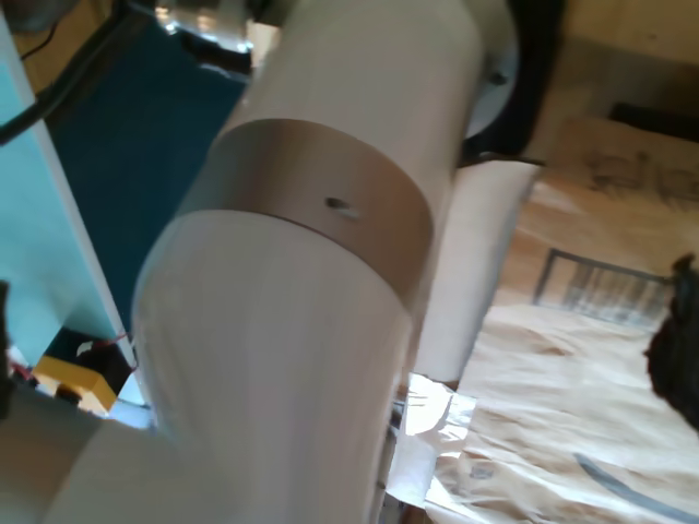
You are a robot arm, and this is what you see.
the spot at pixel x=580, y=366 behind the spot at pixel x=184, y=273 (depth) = 6 inches.
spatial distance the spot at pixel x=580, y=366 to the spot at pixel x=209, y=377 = 9 inches.
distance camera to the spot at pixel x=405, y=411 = 21 inches.
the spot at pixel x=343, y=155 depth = 8 inches.
